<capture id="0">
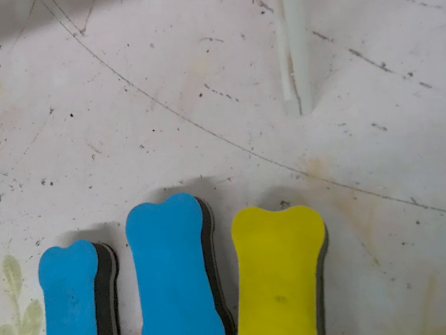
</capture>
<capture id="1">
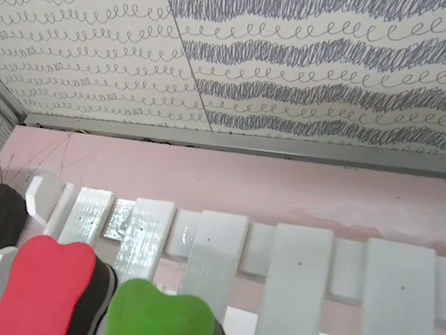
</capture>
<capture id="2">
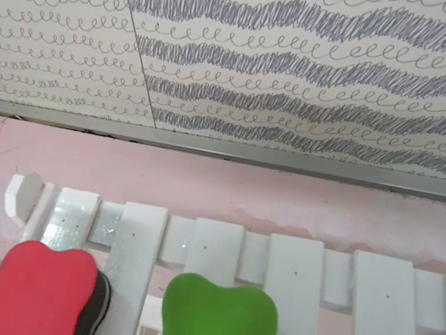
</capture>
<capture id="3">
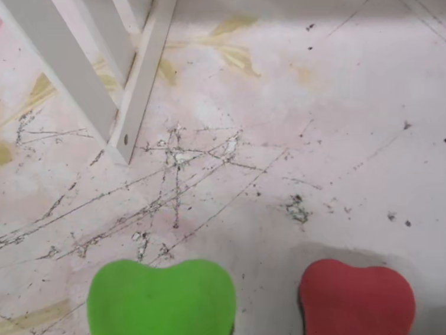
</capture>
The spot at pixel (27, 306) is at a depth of 191 mm.
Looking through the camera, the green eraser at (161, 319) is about 92 mm away.
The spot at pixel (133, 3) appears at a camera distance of 215 mm.
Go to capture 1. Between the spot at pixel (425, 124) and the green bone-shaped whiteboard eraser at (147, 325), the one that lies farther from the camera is the spot at pixel (425, 124).
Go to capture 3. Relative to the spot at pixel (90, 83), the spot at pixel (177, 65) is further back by 65 mm.
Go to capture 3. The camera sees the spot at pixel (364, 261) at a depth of 182 mm.
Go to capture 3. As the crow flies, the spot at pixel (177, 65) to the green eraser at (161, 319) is 173 mm.
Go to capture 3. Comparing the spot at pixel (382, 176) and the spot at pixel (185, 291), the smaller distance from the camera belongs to the spot at pixel (185, 291).
